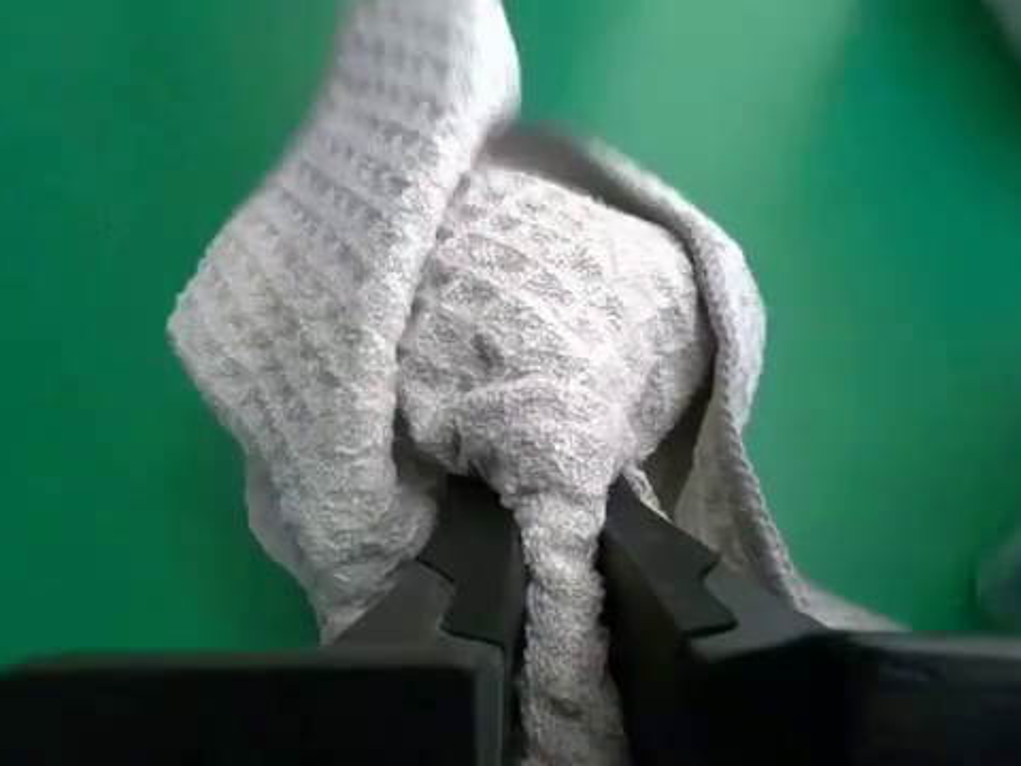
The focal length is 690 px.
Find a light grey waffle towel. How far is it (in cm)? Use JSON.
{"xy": [473, 309], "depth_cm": 9.9}
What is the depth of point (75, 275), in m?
0.21
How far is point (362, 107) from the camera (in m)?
0.13
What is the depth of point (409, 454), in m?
0.10
